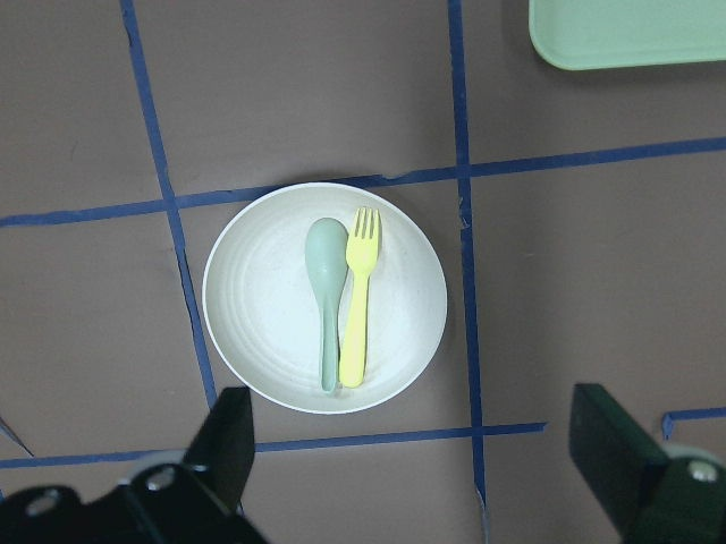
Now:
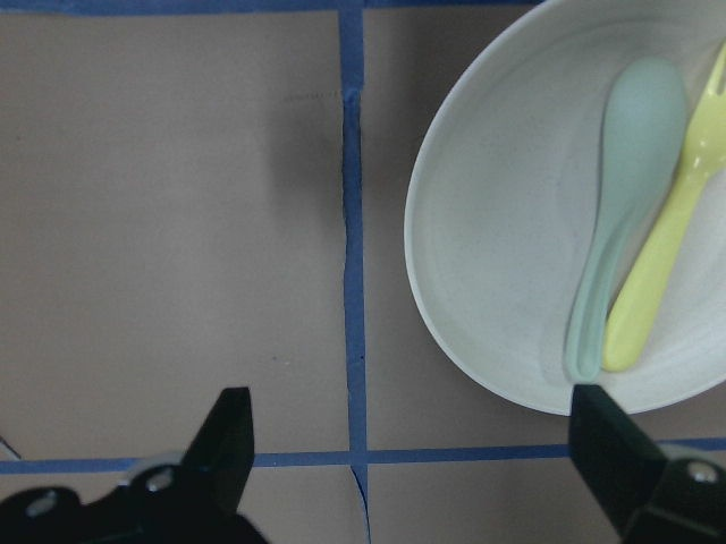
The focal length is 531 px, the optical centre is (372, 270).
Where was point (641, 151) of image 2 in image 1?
[325, 266]
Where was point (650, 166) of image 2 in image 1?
[331, 273]
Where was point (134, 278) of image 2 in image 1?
[83, 349]
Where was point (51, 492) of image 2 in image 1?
on the gripper
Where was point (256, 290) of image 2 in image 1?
[147, 352]
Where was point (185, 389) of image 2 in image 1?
[117, 410]
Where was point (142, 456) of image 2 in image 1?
[97, 453]
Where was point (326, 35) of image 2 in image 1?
[161, 223]
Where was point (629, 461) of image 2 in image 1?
on the gripper
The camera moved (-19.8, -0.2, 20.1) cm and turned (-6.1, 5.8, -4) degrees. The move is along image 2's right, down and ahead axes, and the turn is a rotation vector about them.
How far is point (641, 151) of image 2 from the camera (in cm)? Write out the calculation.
In image 1: (325, 266)
Lens distortion: small
Without the rotation = (325, 266) rotated by (6.1, -5.8, 4) degrees = (272, 203)
Disparity in x = 272 - 641 = -369 px
Pixels from centre = 272 - 372 = -100 px
Depth = (focal length · move right - pixels from centre · move ahead) / disparity = (531 · (-19.8) - (-100) · 20.1) / (-369) = (-10513.8 - (-2010)) / (-369) = -8503.8 / (-369) = 23.0 cm
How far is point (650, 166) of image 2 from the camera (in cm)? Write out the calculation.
In image 1: (331, 273)
Lens distortion: small
Without the rotation = (331, 273) rotated by (6.1, -5.8, 4) degrees = (278, 211)
Disparity in x = 278 - 650 = -372 px
Pixels from centre = 278 - 372 = -94 px
Depth = (focal length · move right - pixels from centre · move ahead) / disparity = (531 · (-19.8) - (-94) · 20.1) / (-372) = (-10513.8 - (-1889.4)) / (-372) = -8624.4 / (-372) = 23.2 cm
